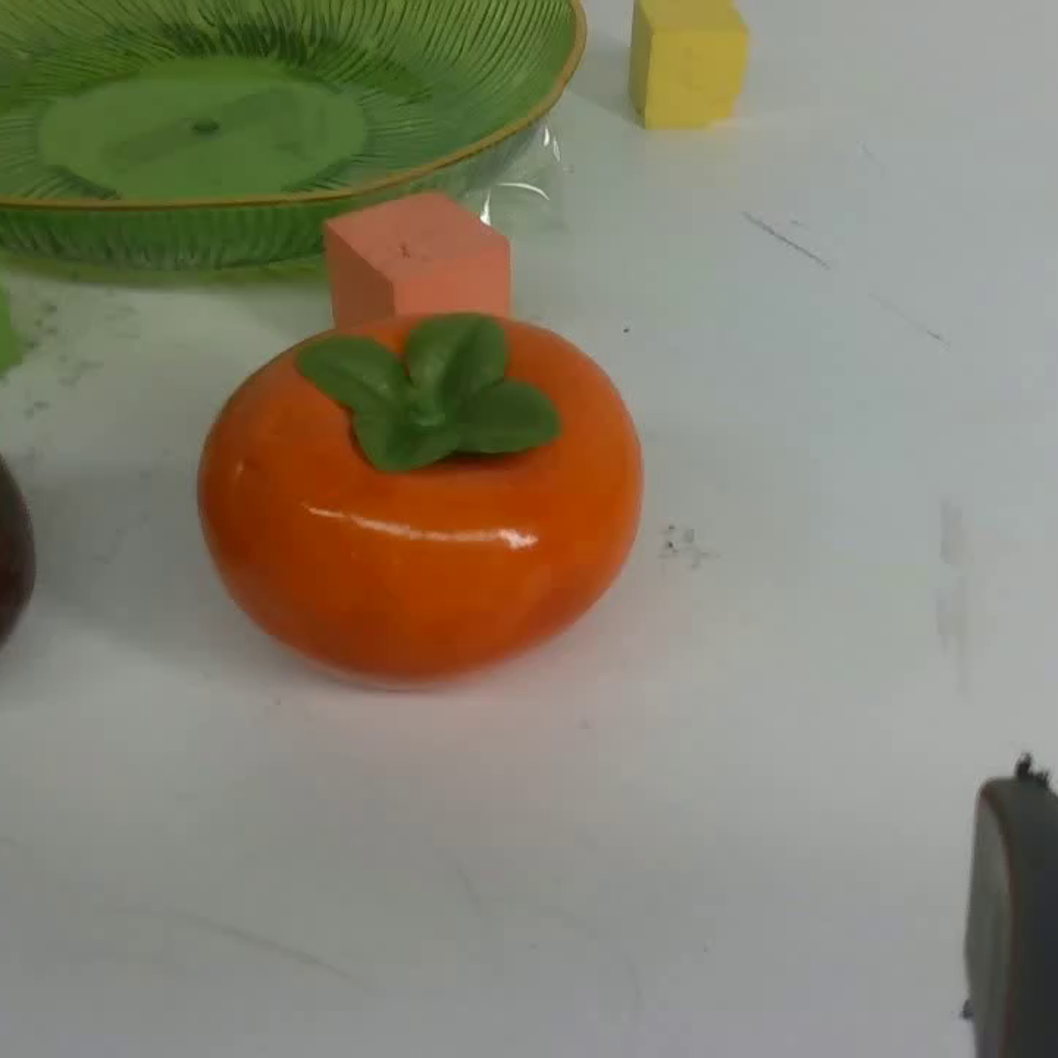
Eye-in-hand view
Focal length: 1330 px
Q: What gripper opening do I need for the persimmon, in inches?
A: 3.3
